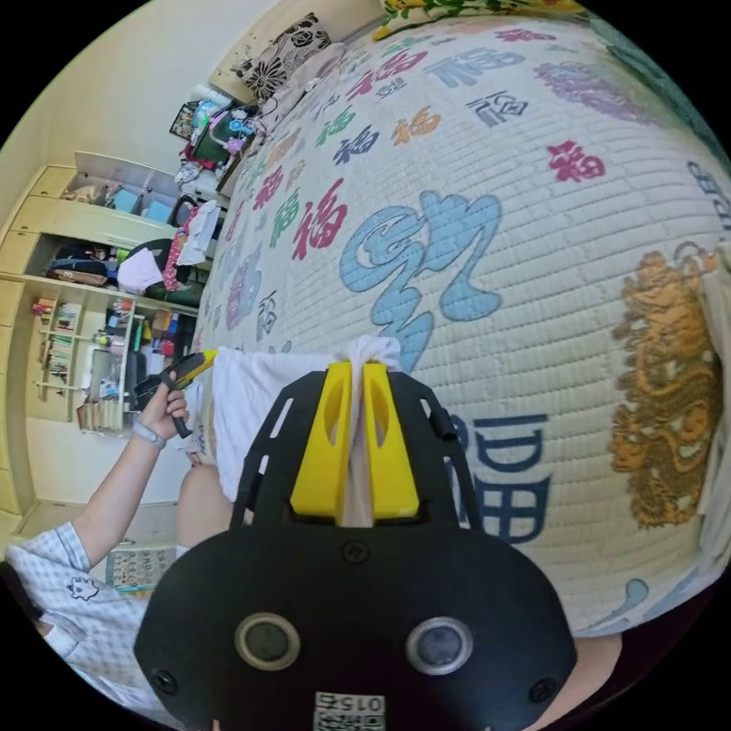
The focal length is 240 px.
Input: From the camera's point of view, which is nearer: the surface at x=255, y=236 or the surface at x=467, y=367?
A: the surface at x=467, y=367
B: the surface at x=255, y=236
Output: A
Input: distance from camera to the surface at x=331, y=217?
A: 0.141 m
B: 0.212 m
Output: B
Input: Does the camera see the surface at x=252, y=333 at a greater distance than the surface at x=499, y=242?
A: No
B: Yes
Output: B
